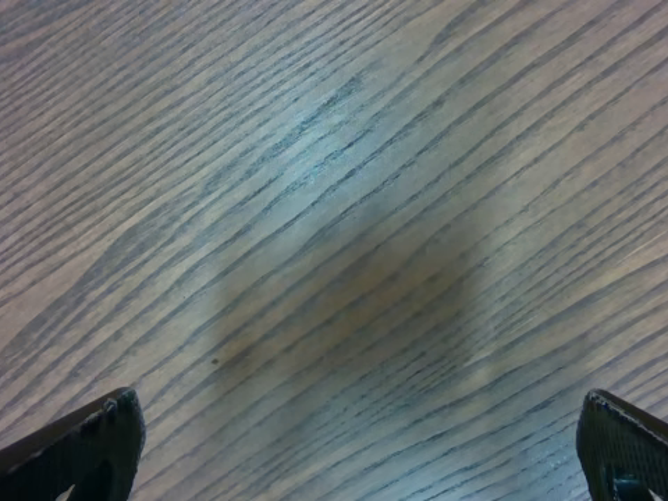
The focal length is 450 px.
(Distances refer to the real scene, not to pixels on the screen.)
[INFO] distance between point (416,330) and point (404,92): 9 cm
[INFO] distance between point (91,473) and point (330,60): 15 cm
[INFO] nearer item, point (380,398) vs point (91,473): Point (91,473)
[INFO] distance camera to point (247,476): 19 cm
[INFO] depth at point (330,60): 17 cm
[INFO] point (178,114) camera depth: 18 cm
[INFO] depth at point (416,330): 18 cm
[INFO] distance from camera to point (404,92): 17 cm
